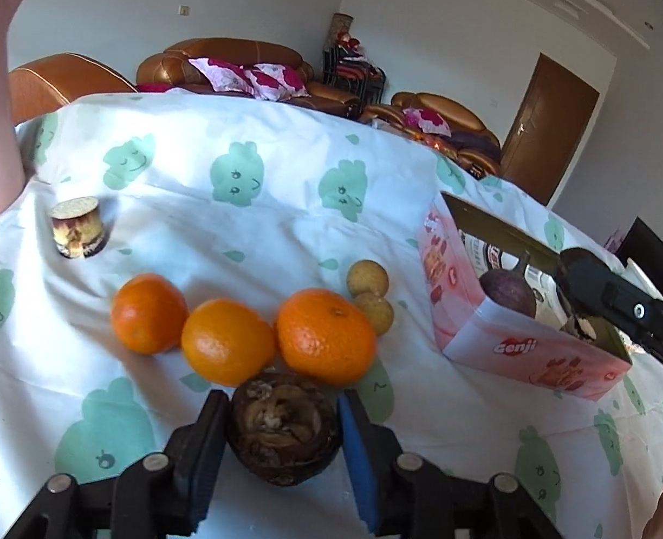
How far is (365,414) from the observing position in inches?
3.85

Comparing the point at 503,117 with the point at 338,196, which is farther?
the point at 503,117

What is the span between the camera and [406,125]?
10.441 ft

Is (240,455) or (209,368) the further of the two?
(209,368)

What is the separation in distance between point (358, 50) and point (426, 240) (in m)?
4.349

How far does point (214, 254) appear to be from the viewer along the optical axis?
191mm

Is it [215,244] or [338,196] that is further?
[338,196]

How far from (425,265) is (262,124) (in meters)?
0.183

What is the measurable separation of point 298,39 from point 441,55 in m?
1.756

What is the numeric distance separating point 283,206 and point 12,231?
8.39 inches

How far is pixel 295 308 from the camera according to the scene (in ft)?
0.435

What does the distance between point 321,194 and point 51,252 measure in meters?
0.210

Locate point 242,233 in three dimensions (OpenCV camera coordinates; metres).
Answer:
(-0.060, -0.025, 0.221)

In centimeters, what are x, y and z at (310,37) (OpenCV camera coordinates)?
(-12.9, -284.4, 330.5)

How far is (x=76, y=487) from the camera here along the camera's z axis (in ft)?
0.160

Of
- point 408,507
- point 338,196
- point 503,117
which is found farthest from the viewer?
point 503,117

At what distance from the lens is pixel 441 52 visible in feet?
11.158

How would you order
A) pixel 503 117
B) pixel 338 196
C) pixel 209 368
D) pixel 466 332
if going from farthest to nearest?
pixel 503 117, pixel 338 196, pixel 466 332, pixel 209 368

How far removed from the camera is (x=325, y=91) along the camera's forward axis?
3160mm

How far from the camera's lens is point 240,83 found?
2009 millimetres

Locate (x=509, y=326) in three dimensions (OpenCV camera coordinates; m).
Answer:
(0.105, 0.029, 0.170)

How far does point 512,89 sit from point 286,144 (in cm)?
442.2

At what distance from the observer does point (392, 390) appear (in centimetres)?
15.7
